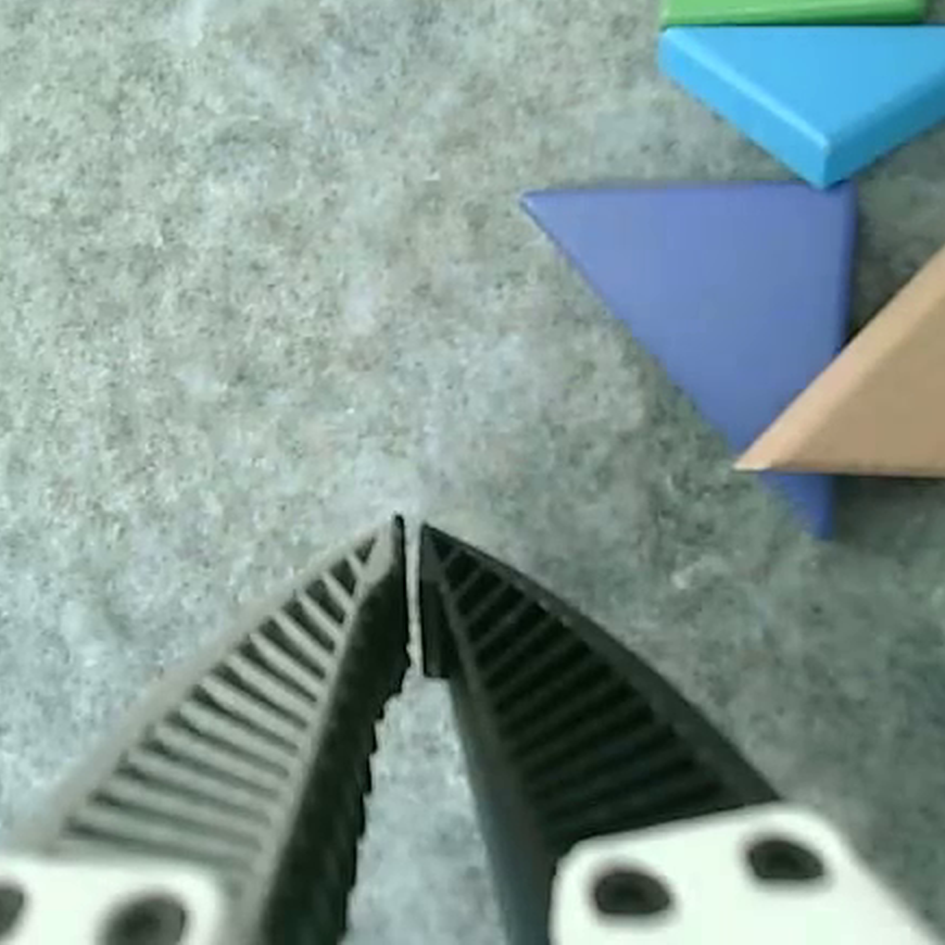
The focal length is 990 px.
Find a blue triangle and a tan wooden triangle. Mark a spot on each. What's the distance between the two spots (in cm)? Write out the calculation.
Blue triangle: at (726, 276), depth ≈ 12.7 cm
Tan wooden triangle: at (911, 402), depth ≈ 11.5 cm
Gap across the image ≈ 2.4 cm
Depth gap = 12.7 − 11.5 = 1.2 cm
Distance = √(gap across the image² + depth gap²) = √(2.4² + 1.2²) = 2.7 cm
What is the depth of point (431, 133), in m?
0.144
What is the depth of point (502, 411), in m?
0.138
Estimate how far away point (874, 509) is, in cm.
12.6
